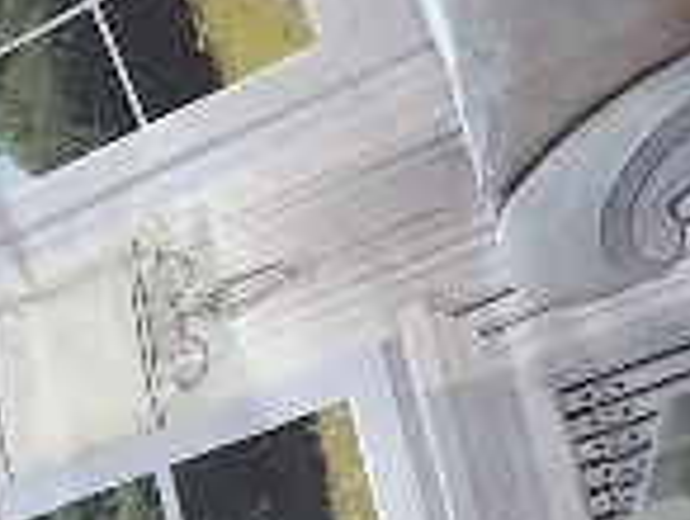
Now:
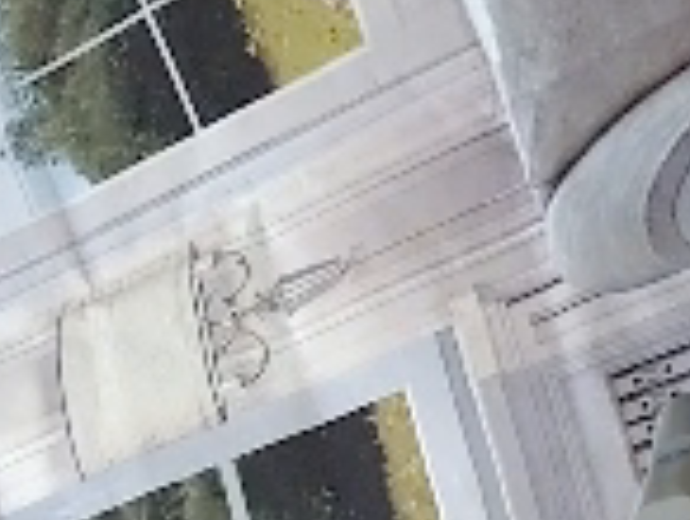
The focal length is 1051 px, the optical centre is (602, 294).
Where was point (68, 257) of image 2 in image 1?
[6, 253]
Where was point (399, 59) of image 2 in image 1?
[351, 59]
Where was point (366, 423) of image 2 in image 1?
[308, 432]
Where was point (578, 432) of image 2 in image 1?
[526, 448]
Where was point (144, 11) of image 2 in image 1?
[90, 2]
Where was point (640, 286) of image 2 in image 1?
[591, 299]
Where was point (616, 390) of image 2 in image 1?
[566, 404]
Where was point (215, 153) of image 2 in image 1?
[159, 150]
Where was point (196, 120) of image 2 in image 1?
[141, 115]
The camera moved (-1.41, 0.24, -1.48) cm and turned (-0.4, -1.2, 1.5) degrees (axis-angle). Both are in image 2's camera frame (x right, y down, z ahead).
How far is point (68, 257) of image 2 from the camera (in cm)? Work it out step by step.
Match in image 1: (6, 253)
Lens distortion: small
Without the rotation = (6, 253) rotated by (0.4, 1.2, -1.5) degrees = (34, 261)
Parallax in x = 34 - 68 = -34 px
Pixels from centre = 34 - 602 = -568 px
Depth = (focal length * move right - pixels from centre * move ahead) / parallax = (1051 * (-1.41) - (-568) * (-1.48)) / (-34) = (-1481.91 - 840.64) / (-34) = -2322.55 / (-34) = 68.3 cm
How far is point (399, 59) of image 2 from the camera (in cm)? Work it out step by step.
Match in image 1: (351, 59)
Lens distortion: small, but non-square pixels can throw off triangulation
Depth by eye ≈ 62.5 cm
